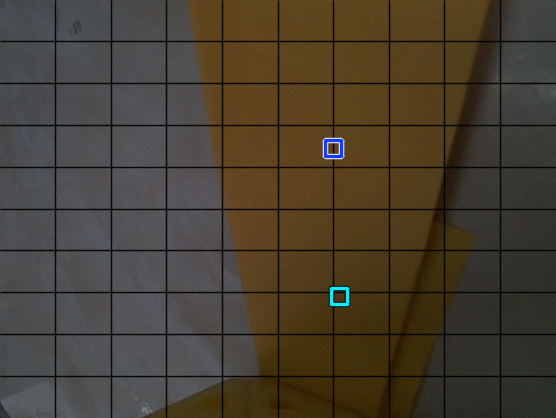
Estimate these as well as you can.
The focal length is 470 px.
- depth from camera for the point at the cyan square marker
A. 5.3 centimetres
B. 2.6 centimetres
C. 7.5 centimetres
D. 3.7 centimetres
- C.
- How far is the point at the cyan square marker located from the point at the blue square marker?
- 2.3 centimetres
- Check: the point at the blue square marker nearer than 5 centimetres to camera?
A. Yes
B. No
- B.
